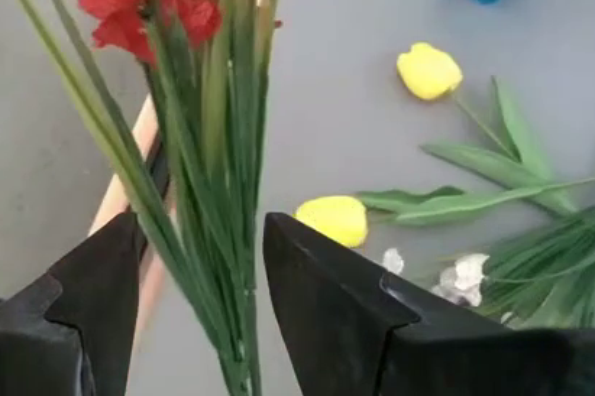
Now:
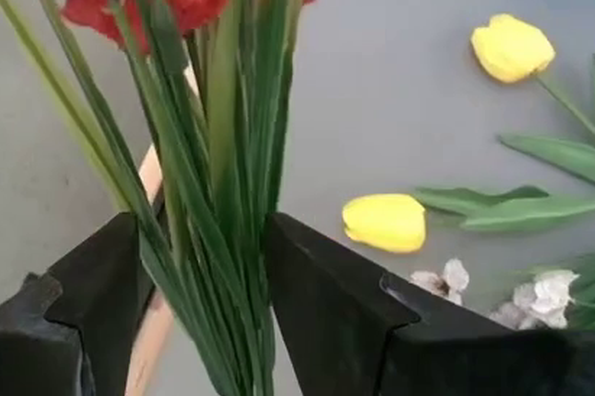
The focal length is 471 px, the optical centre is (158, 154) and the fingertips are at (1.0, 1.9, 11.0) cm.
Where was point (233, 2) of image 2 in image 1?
[225, 24]
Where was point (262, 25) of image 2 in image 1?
[245, 42]
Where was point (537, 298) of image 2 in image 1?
[458, 278]
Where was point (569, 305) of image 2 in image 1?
[483, 282]
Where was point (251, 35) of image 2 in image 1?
[237, 49]
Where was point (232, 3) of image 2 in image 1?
[224, 25]
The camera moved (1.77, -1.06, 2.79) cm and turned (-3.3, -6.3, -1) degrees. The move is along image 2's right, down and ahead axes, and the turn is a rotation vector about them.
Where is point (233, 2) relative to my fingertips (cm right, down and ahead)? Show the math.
Match in image 1: (225, 24)
Lens distortion: small
Without the rotation = (225, 24) rotated by (3.3, 6.3, 1) degrees = (283, -7)
Parallax in x = 283 - 233 = 50 px
Pixels from centre = 283 - 158 = 125 px
Depth = (focal length · move right - pixels from centre · move ahead) / parallax = (471 · 1.77 - 125 · 2.79) / 50 = (833.67 - 348.75) / 50 = 484.92 / 50 = 9.7 cm
Right of the camera = (x - centre x) · depth / focal length = (233 - 158) · 9.7 / 471 = 1.5 cm
Down from the camera = (y - centre y) · depth / focal length = (2 - 154) · 9.7 / 471 = -3.1 cm
From the fingertips = (right, down, depth) - fingertips = (1.5, -3.1, 9.7) - (1.0, 1.9, 11.0) = (0.5, -5.0, -1.3) cm
Between the fingers? no
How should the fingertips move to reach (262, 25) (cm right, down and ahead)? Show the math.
Match in image 1: (245, 42)
Lens distortion: small
Without the rotation = (245, 42) rotated by (3.3, 6.3, 1) degrees = (304, 11)
Parallax in x = 304 - 262 = 42 px
Pixels from centre = 304 - 158 = 146 px
Depth = (focal length · move right - pixels from centre · move ahead) / parallax = (471 · 1.77 - 146 · 2.79) / 42 = (833.67 - 407.34) / 42 = 426.33 / 42 = 10.2 cm
Right of the camera = (x - centre x) · depth / focal length = (262 - 158) · 10.2 / 471 = 2.3 cm
Down from the camera = (y - centre y) · depth / focal length = (25 - 154) · 10.2 / 471 = -2.8 cm
From the fingertips = (right, down, depth) - fingertips = (2.3, -2.8, 10.2) - (1.0, 1.9, 11.0) = (1.3, -4.7, -0.8) cm
Between the fingers? no
